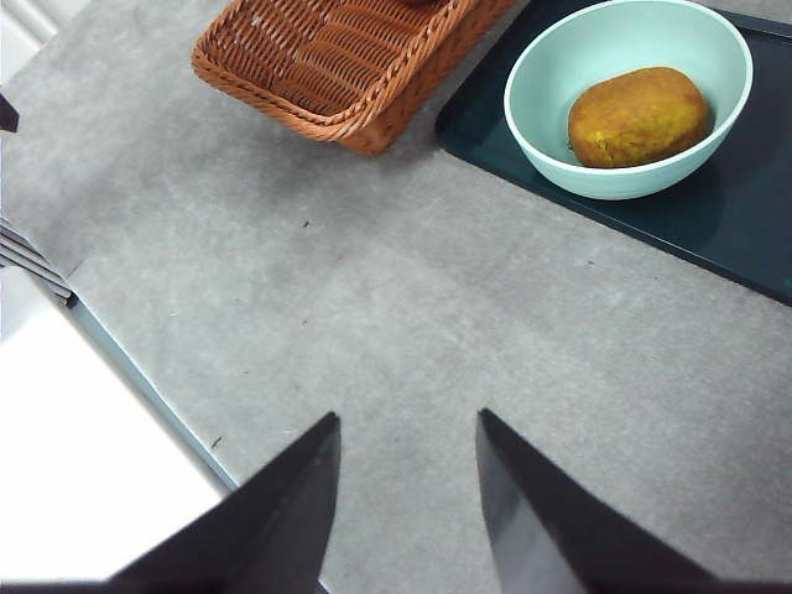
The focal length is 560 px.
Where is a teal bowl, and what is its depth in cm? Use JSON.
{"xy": [614, 37], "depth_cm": 33.1}
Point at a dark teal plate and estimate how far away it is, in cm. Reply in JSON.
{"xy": [724, 219], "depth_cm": 29.8}
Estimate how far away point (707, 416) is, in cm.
26.4
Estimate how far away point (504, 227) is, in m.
0.344
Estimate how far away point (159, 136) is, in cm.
50.0
